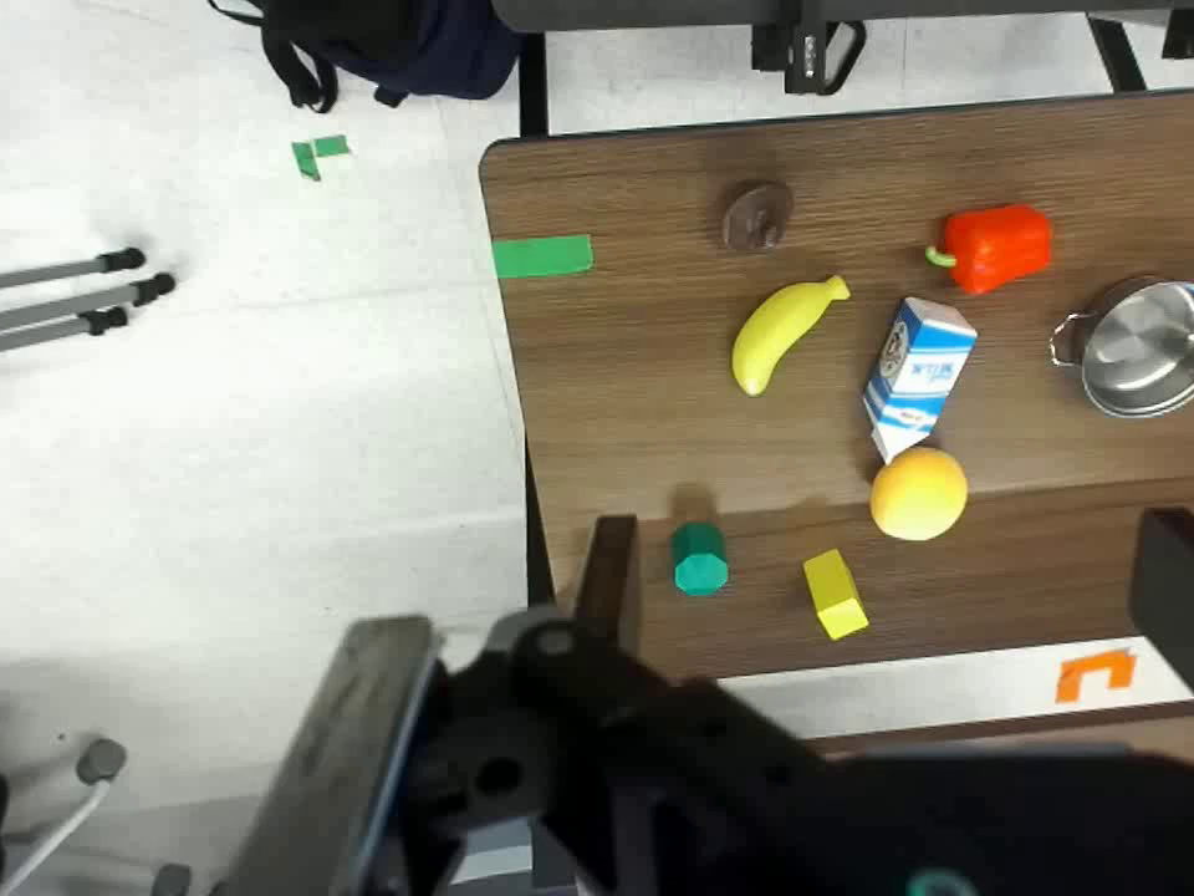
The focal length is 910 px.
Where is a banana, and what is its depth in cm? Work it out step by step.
Position in the image: (787, 332)
Endpoints: (734, 377), (821, 282)
Span in the image = √((821 - 734)² + (377 - 282)²) = 129 px
Real span ≈ 8.5 cm
Depth = focal length · real span / span in the image = 910 · 8.5 / 129 = 60.0 cm
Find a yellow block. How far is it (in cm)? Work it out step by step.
Position in the image: (835, 596)
Endpoints: (819, 555), (848, 634)
Span in the image = √((848 - 819)² + (634 - 555)²) = 84 px
Real span ≈ 6.6 cm
Depth = focal length · real span / span in the image = 910 · 6.6 / 84 = 71.5 cm
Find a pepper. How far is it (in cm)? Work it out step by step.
Position in the image: (996, 248)
Endpoints: (928, 259), (1051, 241)
Span in the image = √((1051 - 928)² + (259 - 241)²) = 124 px
Real span ≈ 7.5 cm
Depth = focal length · real span / span in the image = 910 · 7.5 / 124 = 55.0 cm
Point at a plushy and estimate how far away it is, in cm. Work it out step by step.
Position in the image: (920, 494)
Endpoints: (870, 494), (968, 494)
Span in the image = 968 - 870 = 98 px
Real span ≈ 7.1 cm
Depth = focal length · real span / span in the image = 910 · 7.1 / 98 = 65.9 cm
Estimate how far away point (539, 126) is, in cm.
103.4
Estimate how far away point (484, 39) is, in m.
0.95
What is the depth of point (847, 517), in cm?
70.1
